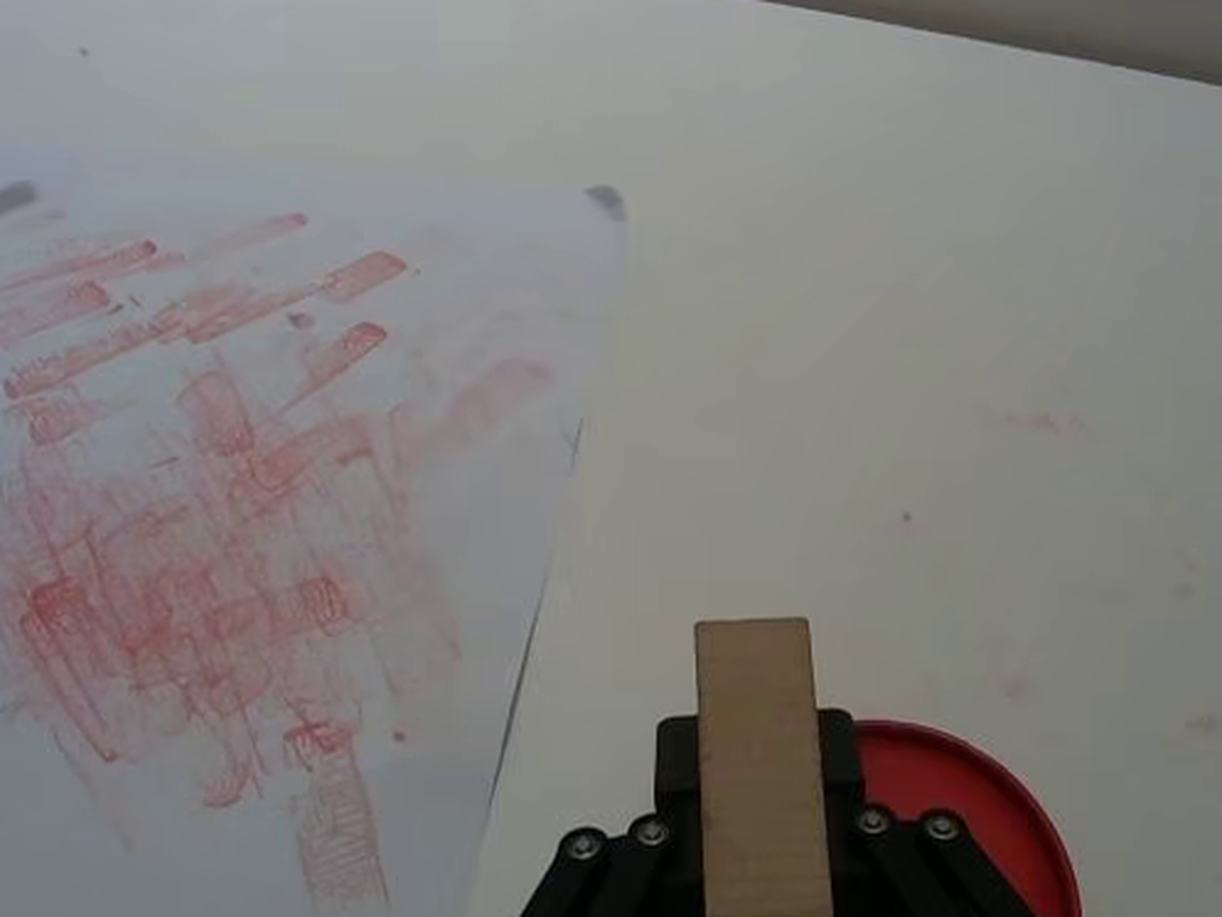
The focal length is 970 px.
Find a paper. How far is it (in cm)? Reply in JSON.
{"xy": [220, 451], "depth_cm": 21.5}
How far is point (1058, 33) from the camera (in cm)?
35.7
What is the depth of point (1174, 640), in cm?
21.0
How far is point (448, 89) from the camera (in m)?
0.299
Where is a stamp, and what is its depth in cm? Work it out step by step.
Pixel: (758, 768)
Opposite edges: (699, 779), (822, 771)
Span in pixels = sqrt((822 - 699)^2 + (779 - 771)^2) = 123 px
Actual span: about 1.8 cm
Depth = focal length * actual span / span in pixels = 970 * 1.8 / 123 = 14.2 cm
